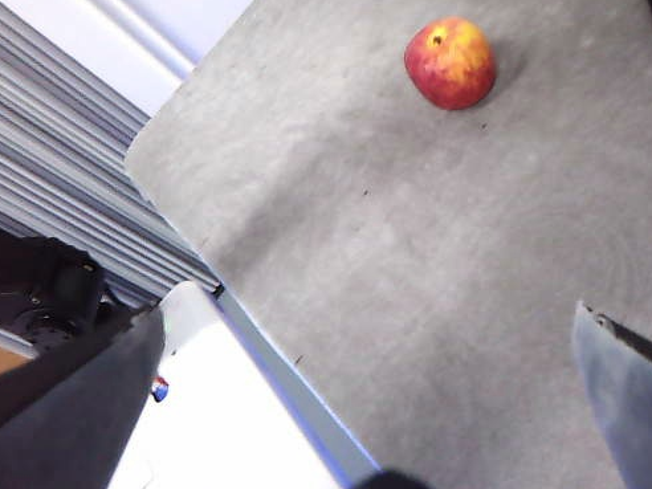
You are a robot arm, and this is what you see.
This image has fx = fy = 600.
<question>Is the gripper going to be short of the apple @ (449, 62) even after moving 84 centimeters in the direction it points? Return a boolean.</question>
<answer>false</answer>
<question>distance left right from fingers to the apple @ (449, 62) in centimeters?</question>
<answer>right 5.5 centimeters</answer>
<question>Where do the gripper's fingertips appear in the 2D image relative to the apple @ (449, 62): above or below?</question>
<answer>below</answer>
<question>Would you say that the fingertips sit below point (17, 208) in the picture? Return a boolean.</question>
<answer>true</answer>
